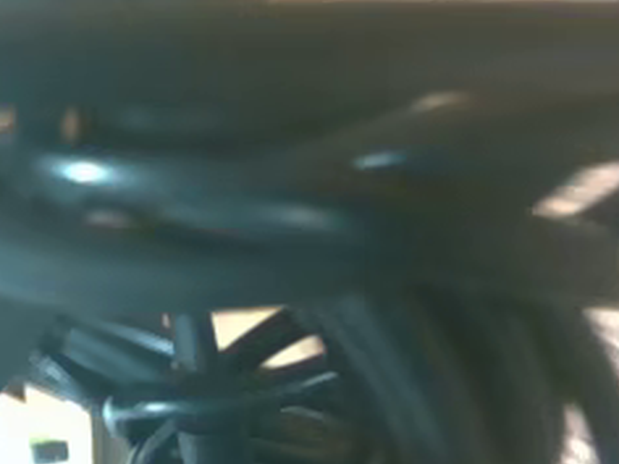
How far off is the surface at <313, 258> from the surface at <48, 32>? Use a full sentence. The 3D distance between the surface at <48, 32> and the surface at <313, 258> comes to 2.6 centimetres.
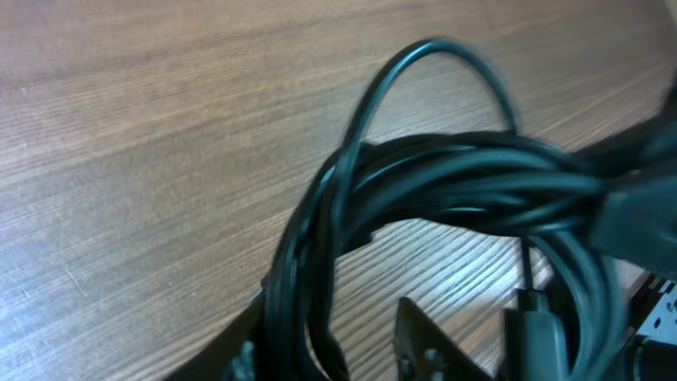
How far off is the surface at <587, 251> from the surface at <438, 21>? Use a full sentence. The 3D distance between the surface at <438, 21> and the surface at <587, 251> comes to 32.7 centimetres.
